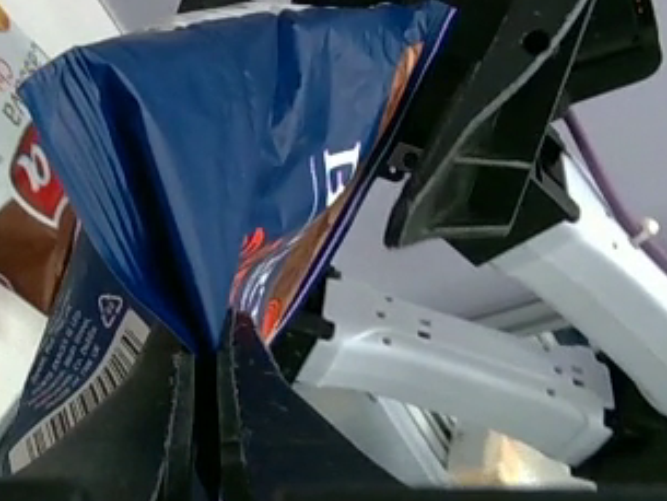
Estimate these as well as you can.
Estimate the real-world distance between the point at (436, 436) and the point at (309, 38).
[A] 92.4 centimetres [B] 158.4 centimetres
A
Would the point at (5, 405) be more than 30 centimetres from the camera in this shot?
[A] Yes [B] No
A
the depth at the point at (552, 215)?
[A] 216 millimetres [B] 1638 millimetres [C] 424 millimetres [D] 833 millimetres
C
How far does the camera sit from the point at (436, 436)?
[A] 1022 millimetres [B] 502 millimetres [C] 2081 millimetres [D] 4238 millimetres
A
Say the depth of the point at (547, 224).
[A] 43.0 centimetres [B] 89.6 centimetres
A
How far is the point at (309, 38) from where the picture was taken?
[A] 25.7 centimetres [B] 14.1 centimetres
B
